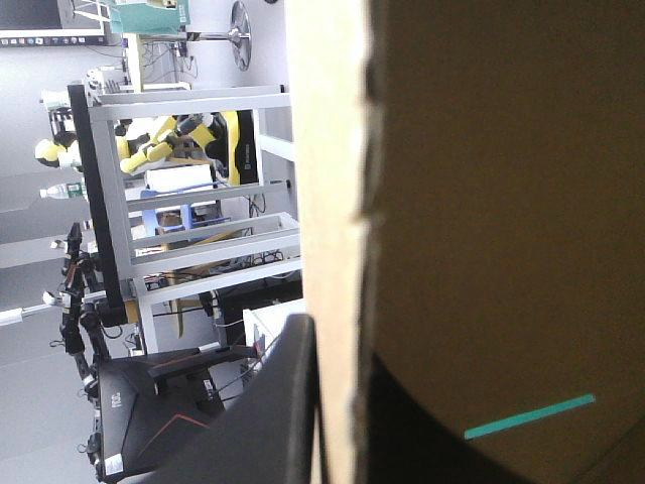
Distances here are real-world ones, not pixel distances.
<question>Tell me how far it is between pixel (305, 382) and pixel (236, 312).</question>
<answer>2178 mm</answer>
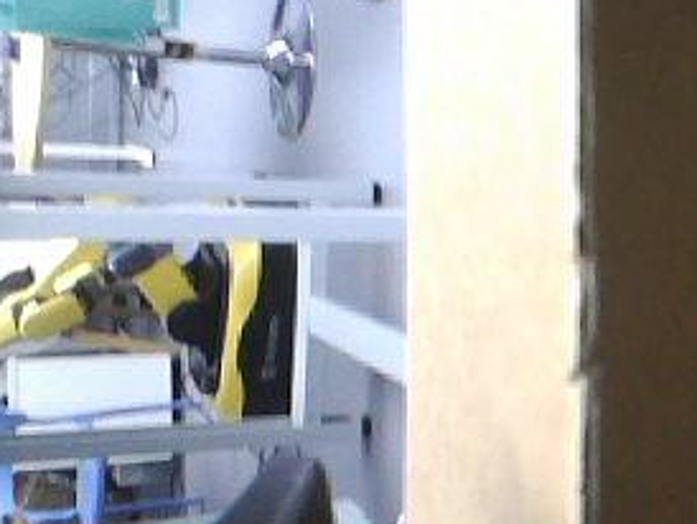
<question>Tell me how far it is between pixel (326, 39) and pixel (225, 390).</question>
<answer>993 mm</answer>
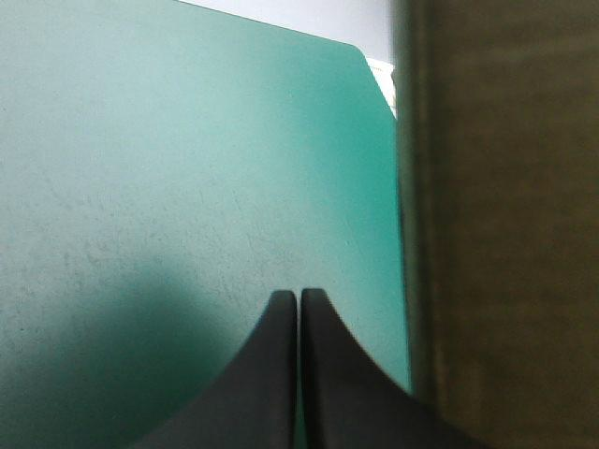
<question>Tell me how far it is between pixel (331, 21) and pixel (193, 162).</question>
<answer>491 mm</answer>
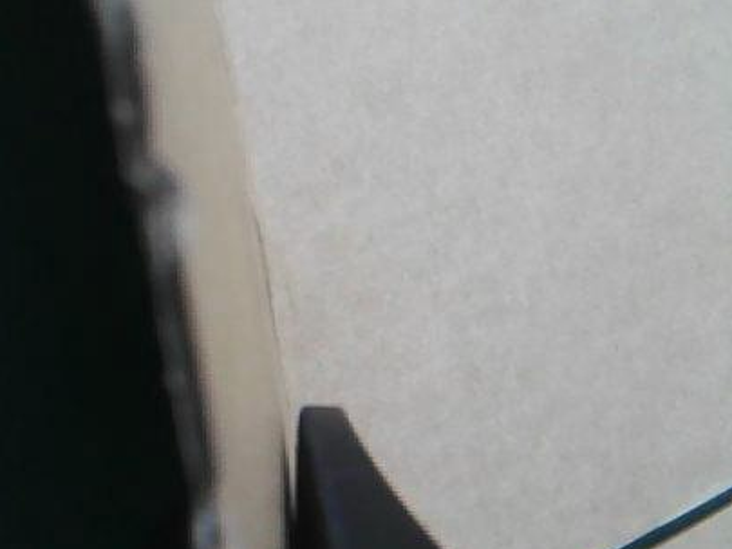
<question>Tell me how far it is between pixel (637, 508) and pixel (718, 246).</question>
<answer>61 mm</answer>
